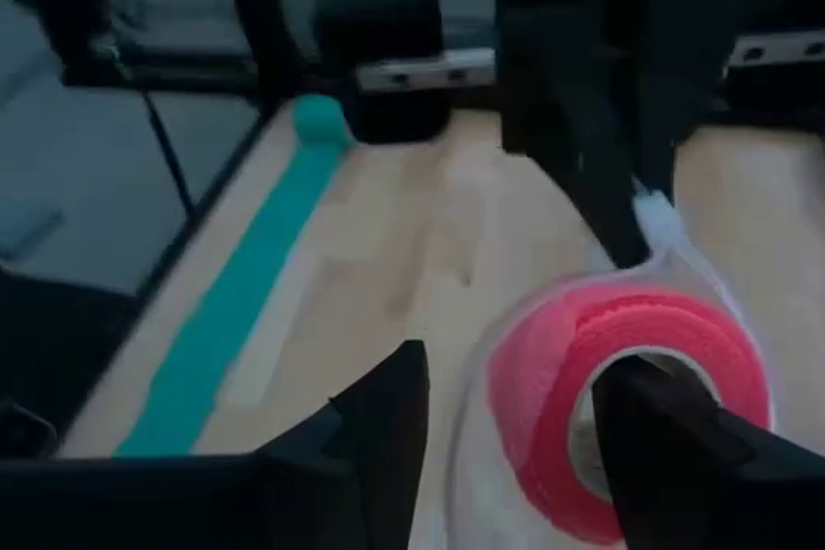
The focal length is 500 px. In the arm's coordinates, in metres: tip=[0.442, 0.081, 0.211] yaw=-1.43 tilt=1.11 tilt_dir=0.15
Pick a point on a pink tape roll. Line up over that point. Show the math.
Pink tape roll: pixel (608, 318)
Spot straight below the gripper: below the image
Offset right in the image: about 0.018 m
Offset up in the image: about -0.002 m
Image right, in the arm's axes = (cos(yaw), sin(yaw)) = (cos(-1.43), sin(-1.43)) = (0.140, -0.990)
Image up, in the arm's axes = (-sin(yaw), cos(yaw)) = (0.990, 0.140)
Move = offset right * image right + offset up * image up = 0.018 * (0.140, -0.990) + (-0.002) * (0.990, 0.140) = (0.001, -0.018) m
New position = tip + move = (0.442, 0.081) + (0.001, -0.018) = (0.443, 0.063) m
Distance to move = sqrt(0.001^2 + (-0.018)^2) = 0.018 m
Lined up already (within 0.02 m)? 0.018 < 0.02, so yes
